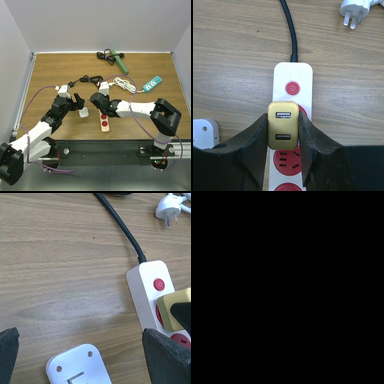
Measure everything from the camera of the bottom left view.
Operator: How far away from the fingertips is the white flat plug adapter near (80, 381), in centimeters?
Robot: 9.3 centimeters.
